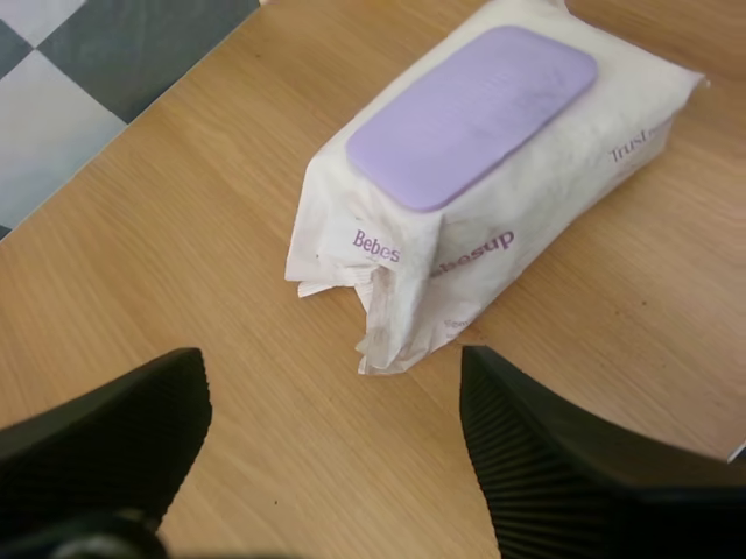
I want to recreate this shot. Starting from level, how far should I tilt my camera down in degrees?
~65 degrees
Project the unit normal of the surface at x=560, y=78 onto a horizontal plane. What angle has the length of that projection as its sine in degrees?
~8 degrees
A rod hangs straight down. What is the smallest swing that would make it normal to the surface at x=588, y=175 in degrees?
~68 degrees
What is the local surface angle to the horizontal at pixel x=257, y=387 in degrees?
~0 degrees
